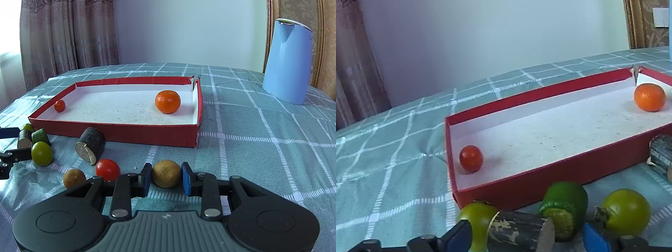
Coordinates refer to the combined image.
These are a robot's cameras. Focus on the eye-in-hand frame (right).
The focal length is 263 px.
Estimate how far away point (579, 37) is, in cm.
108.0
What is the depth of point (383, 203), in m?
0.250
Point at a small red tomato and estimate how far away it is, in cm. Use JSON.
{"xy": [470, 158], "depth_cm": 25.9}
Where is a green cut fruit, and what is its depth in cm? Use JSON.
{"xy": [566, 205], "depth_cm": 16.5}
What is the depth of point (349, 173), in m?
0.329
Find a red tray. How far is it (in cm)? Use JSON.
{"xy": [606, 163], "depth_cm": 21.5}
